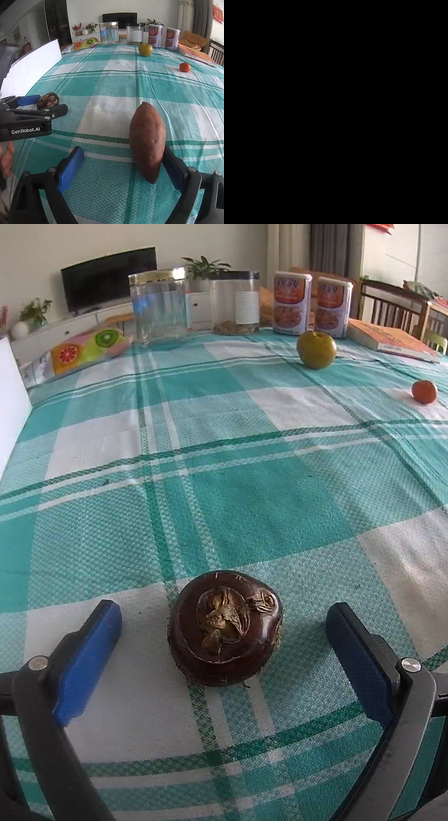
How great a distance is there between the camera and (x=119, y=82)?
0.658ft

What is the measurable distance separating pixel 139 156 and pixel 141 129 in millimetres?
24

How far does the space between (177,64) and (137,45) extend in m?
0.239

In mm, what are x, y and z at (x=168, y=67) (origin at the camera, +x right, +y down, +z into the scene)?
(155, -127, 247)

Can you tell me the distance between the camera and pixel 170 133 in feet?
0.388

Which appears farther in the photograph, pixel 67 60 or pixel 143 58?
pixel 67 60

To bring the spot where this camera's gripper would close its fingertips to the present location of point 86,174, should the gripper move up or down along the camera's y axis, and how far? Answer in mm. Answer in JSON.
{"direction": "down", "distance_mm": 20}

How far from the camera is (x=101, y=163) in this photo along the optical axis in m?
0.103

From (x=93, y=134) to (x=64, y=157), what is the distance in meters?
0.048

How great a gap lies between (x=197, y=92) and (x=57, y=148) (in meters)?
0.277

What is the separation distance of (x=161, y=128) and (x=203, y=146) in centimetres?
8.1

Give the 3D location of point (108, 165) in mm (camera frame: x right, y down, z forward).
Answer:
(-5, 56, 101)

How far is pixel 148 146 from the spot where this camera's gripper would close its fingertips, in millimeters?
50

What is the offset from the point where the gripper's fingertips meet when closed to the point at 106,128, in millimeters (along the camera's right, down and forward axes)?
(-20, -24, 8)

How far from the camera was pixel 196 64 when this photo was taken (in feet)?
0.932

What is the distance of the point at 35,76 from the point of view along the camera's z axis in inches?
10.44

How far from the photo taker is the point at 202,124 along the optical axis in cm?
11.9

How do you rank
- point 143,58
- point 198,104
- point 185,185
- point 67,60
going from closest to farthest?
1. point 185,185
2. point 198,104
3. point 143,58
4. point 67,60

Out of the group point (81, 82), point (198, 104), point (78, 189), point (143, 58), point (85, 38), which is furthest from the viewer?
point (85, 38)

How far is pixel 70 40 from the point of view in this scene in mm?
2389

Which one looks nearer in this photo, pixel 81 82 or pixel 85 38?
pixel 81 82

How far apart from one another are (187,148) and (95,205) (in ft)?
0.401

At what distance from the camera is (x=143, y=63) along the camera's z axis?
26.3 cm

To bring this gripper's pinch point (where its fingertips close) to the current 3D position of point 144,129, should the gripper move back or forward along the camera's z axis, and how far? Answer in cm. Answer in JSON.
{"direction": "back", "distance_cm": 3.6}

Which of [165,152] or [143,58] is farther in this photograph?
[143,58]

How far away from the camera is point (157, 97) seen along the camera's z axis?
0.165m

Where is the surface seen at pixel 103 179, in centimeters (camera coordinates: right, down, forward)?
(-1.0, 6.8, 9.1)
